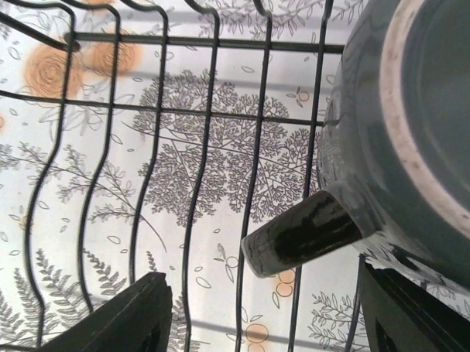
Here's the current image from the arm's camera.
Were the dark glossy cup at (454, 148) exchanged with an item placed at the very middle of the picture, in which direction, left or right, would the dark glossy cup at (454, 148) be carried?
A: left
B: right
A
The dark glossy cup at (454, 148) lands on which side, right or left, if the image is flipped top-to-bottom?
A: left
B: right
B
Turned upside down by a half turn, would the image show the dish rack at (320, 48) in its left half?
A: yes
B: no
A
